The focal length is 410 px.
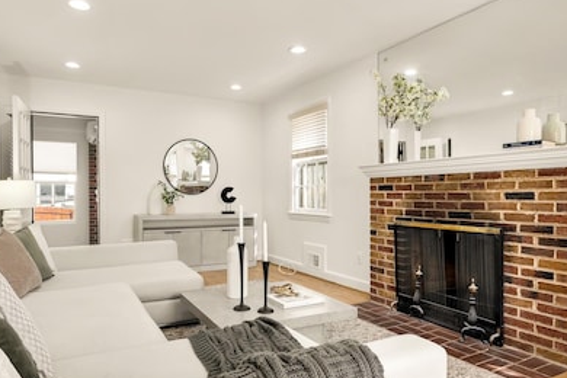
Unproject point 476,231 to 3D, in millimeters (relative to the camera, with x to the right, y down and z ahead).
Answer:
(1380, 310, 2964)

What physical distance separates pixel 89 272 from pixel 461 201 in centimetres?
289

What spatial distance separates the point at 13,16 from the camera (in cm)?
322

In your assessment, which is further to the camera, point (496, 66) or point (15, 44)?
point (15, 44)

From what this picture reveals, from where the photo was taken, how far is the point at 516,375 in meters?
2.32

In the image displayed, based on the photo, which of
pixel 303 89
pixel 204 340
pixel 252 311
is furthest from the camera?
pixel 303 89

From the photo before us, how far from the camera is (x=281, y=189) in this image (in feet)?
19.1

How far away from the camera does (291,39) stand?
378 cm

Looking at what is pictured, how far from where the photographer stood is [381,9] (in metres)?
3.17

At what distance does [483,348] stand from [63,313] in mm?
2578

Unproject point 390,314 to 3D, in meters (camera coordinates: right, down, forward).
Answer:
(0.91, 1.07, 3.49)

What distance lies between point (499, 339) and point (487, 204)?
923mm

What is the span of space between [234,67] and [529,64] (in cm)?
285

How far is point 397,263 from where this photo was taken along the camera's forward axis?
12.0 ft

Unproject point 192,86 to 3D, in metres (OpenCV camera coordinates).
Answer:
(-1.17, -1.31, 5.33)

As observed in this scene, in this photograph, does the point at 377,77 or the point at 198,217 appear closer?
the point at 377,77

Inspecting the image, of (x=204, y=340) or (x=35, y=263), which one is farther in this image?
(x=35, y=263)

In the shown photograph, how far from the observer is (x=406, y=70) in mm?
3730

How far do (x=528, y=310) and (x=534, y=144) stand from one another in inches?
42.0

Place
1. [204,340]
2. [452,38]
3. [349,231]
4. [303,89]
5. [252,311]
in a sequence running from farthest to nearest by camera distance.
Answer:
[303,89], [349,231], [452,38], [252,311], [204,340]

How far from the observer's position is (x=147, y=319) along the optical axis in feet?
6.89

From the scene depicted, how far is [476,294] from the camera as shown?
2.97m

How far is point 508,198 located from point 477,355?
1061mm
